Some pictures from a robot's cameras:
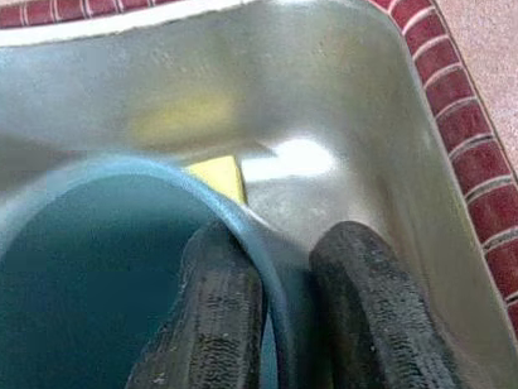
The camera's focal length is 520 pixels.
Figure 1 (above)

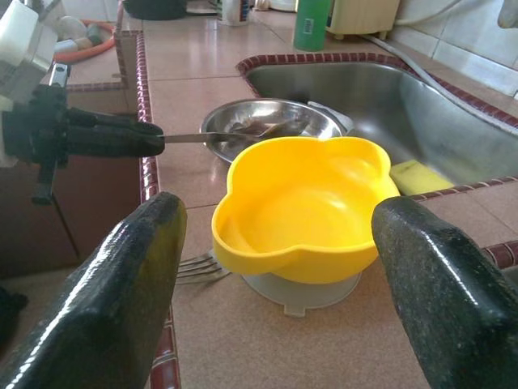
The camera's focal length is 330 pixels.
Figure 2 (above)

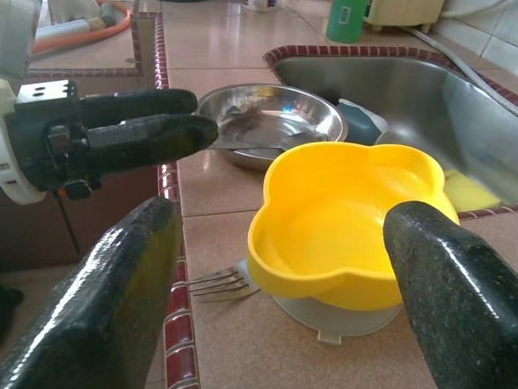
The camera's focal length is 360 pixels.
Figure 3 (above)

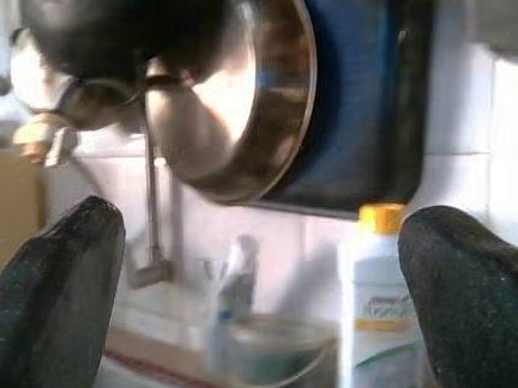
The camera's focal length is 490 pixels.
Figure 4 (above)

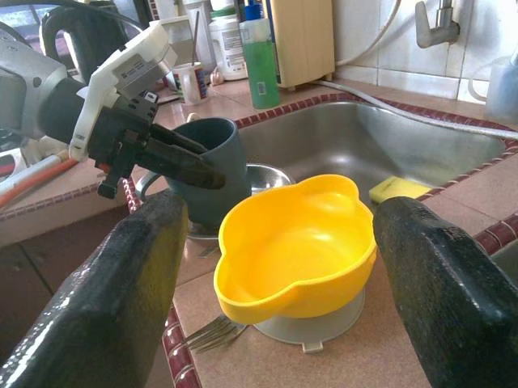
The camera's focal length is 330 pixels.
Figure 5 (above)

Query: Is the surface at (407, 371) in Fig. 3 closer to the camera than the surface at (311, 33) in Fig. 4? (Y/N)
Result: Y
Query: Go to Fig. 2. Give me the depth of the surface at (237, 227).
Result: 19.6 cm
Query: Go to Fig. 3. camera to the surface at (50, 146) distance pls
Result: 18.5 cm
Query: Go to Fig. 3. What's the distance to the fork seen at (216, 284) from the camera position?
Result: 22.1 cm
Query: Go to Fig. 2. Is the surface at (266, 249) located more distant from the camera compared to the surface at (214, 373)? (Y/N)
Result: Y
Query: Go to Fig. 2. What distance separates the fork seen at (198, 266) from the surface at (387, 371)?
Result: 13.3 cm
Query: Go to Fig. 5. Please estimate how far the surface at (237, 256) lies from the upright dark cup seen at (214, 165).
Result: 9.3 cm
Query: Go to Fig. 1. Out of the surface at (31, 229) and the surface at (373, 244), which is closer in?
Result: the surface at (373, 244)
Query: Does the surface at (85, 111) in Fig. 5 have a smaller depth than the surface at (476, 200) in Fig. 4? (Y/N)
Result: Y
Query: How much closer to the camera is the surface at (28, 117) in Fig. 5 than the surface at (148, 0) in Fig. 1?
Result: 4.1 cm
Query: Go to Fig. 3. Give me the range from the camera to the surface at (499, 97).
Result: 50.8 cm
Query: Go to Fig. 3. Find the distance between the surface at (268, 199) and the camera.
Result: 18.8 cm
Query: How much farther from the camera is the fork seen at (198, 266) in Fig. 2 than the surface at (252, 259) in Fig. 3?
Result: 6.8 cm
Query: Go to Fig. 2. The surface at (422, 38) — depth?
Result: 67.3 cm
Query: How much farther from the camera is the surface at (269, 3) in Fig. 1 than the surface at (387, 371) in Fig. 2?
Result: 9.3 cm
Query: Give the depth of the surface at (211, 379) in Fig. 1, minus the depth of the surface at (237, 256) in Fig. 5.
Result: -17.4 cm
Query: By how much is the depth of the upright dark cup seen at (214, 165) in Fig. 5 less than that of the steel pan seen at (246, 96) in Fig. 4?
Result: 18.9 cm
